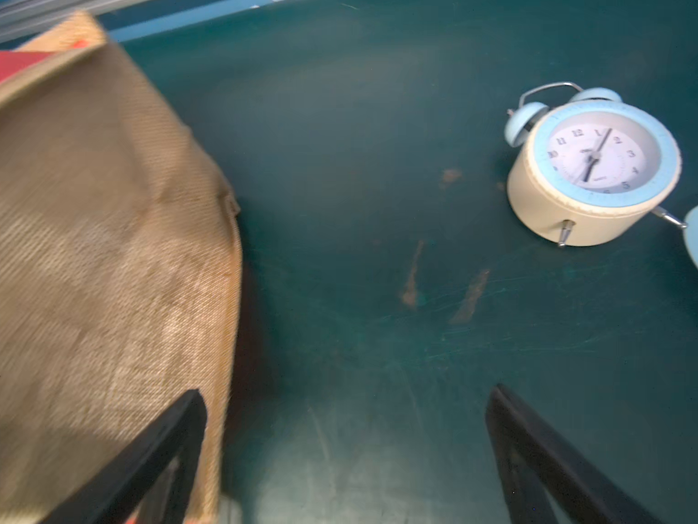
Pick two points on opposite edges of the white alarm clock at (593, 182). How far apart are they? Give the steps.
Actual size ~ 10.4 cm
Opposite edges: (589, 88), (597, 244)
Size in the image = sqrt((597 - 589)**2 + (244 - 88)**2) = 156 px
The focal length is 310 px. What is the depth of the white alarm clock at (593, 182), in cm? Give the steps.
Depth = focal length * actual size / size in the image = 310 * 10.4 / 156 = 20.7 cm
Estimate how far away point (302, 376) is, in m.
0.24
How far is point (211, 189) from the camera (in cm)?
26.0
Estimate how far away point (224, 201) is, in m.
0.28
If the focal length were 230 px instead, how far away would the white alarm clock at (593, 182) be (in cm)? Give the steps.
Depth = focal length * actual size / size in the image = 230 * 10.4 / 156 = 15.3 cm
